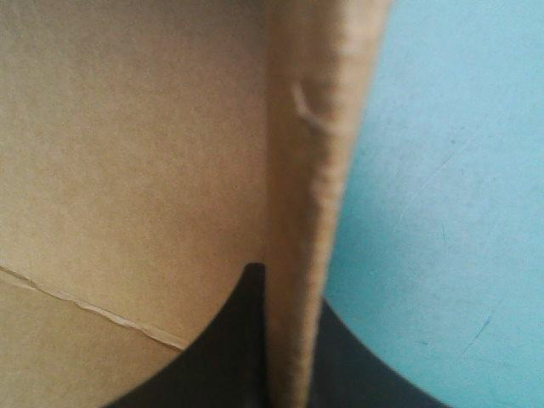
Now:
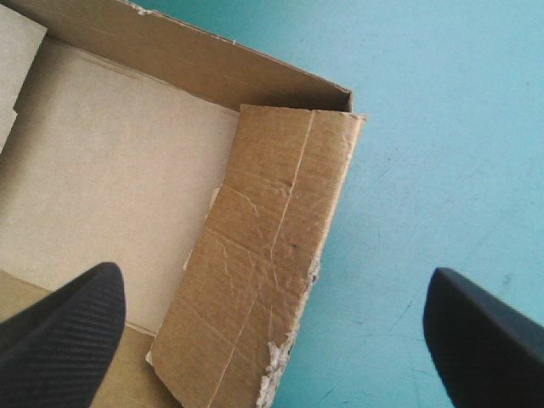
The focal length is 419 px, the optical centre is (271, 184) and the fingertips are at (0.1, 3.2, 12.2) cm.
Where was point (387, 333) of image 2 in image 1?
[460, 356]
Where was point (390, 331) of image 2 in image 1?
[464, 354]
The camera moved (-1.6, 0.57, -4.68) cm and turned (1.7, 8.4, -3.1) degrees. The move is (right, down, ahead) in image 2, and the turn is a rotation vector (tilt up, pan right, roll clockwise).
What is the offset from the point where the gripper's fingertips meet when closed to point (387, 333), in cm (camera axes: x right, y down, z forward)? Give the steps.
Same point in image 1: (460, 356)
Lens distortion: small
With the camera's turn undone = (460, 356) rotated by (-1.7, -8.4, 3.1) degrees = (383, 369)
Parallax in y = 369 - 333 = 36 px
Pixels from centre = 369 - 184 = 185 px
Depth = (focal length * move down - pixels from centre * move ahead) / parallax = (419 * 0.57 - 185 * (-4.68)) / 36 = (238.83 - (-865.8)) / 36 = 1104.63 / 36 = 30.7 cm
Right of the camera = (x - centre x) * depth / focal length = (387 - 271) * 30.7 / 419 = 8.5 cm
Down from the camera = (y - centre y) * depth / focal length = (333 - 184) * 30.7 / 419 = 10.9 cm
From the fingertips = (right, down, depth) - fingertips = (8.5, 10.9, 30.7) - (0.1, 3.2, 12.2) = (8.4, 7.7, 18.5) cm
Between the fingers? no
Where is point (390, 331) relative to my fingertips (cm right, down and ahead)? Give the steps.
Same point in image 1: (464, 354)
Lens distortion: small
With the camera's turn undone = (464, 354) rotated by (-1.7, -8.4, 3.1) degrees = (386, 367)
Parallax in y = 367 - 331 = 36 px
Pixels from centre = 367 - 184 = 183 px
Depth = (focal length * move down - pixels from centre * move ahead) / parallax = (419 * 0.57 - 183 * (-4.68)) / 36 = (238.83 - (-856.44)) / 36 = 1095.27 / 36 = 30.4 cm
Right of the camera = (x - centre x) * depth / focal length = (390 - 271) * 30.4 / 419 = 8.6 cm
Down from the camera = (y - centre y) * depth / focal length = (331 - 184) * 30.4 / 419 = 10.7 cm
From the fingertips = (right, down, depth) - fingertips = (8.6, 10.7, 30.4) - (0.1, 3.2, 12.2) = (8.5, 7.5, 18.2) cm
Between the fingers? no
